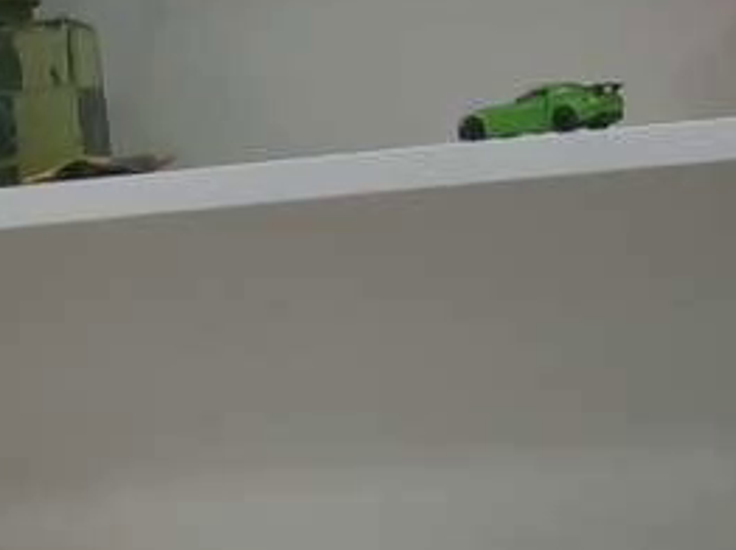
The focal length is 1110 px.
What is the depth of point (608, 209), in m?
0.720
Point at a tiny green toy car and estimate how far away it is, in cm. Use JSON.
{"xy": [560, 108], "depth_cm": 51.5}
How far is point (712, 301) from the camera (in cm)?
72.8
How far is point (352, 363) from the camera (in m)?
0.749
